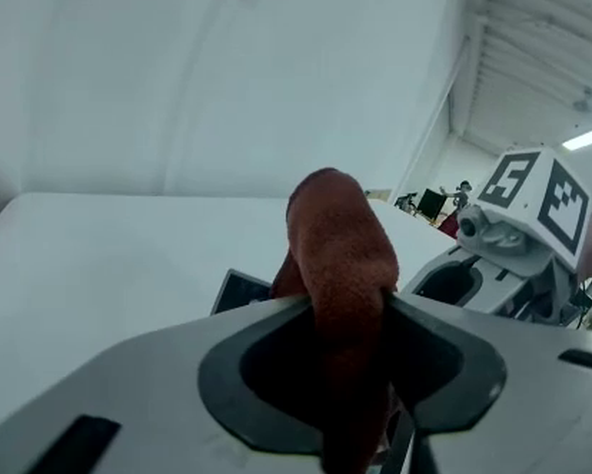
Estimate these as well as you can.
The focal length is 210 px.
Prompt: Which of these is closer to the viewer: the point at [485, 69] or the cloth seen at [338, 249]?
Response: the cloth seen at [338, 249]

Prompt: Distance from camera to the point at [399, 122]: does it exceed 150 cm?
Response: no

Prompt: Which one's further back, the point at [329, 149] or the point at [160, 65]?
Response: the point at [329, 149]

